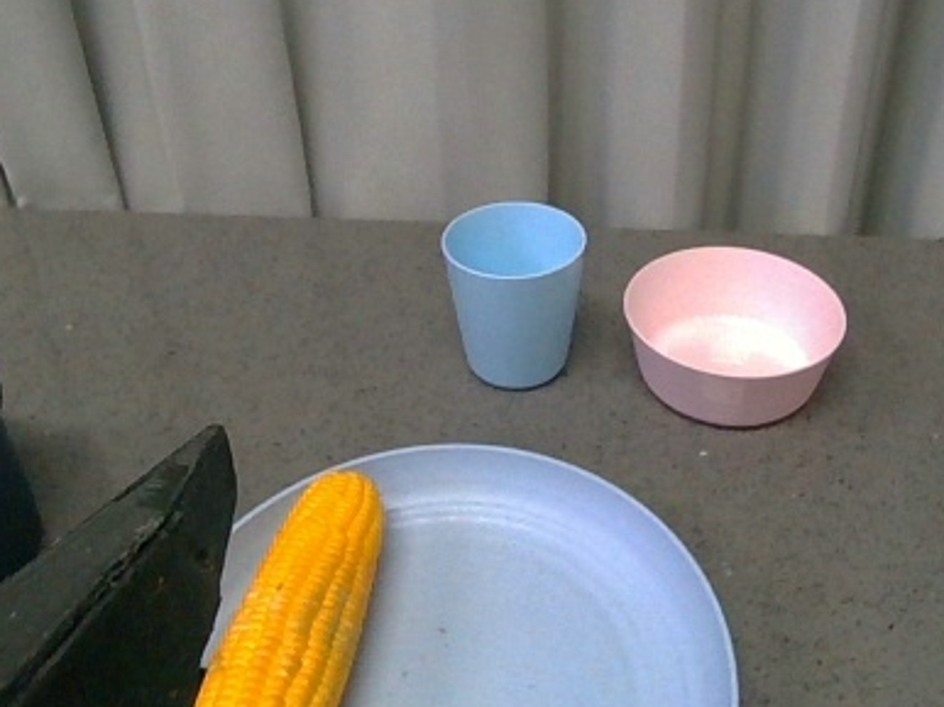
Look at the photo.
So how long's the cup at (517, 250)?
Answer:
10.5 centimeters
To pick up the cup at (517, 250), how wide is it across?
Answer:
6.5 centimeters
Find the distance between the bowl at (739, 329) and the camera.
Answer:
57.5 centimeters
